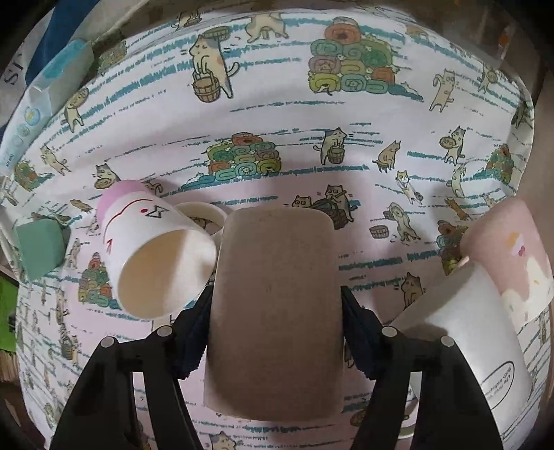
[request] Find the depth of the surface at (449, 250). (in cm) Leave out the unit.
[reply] 15.1
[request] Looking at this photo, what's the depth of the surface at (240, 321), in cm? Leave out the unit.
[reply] 8.4
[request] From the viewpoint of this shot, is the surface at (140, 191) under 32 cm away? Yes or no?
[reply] Yes
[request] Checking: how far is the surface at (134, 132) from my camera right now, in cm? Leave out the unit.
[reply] 13.1
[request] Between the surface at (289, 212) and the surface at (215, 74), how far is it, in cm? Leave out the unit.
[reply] 10.5
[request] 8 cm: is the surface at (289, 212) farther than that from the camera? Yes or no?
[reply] Yes
